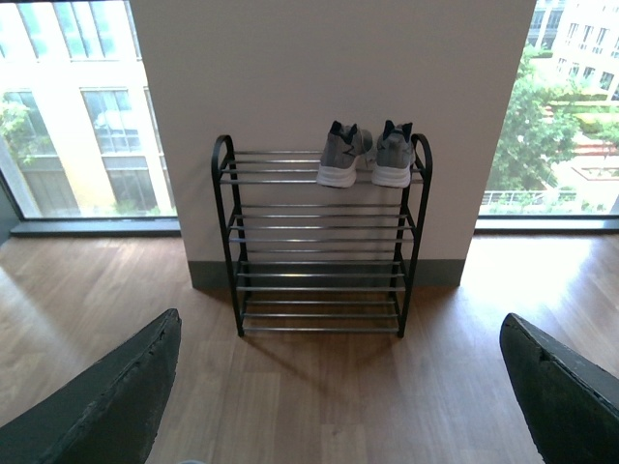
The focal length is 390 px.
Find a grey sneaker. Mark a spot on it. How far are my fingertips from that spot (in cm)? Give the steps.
Where the fingertips would meet: pixel (339, 323), depth ≈ 10.0 cm
Grey sneaker: pixel (394, 152), depth ≈ 79.9 cm
Ahead = object depth − fingertip depth = 79.9 − 10.0 = 69.9 cm
Right of the fingertips ≈ 16.7 cm
Down from the fingertips ≈ -19.8 cm
Straight-line distance = √(ahead² + right² + down²) = √(69.9² + 16.7² + (-19.8)²) = 74.5 cm
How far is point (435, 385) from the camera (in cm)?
96.6
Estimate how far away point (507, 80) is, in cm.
91.6
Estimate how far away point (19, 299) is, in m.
1.247
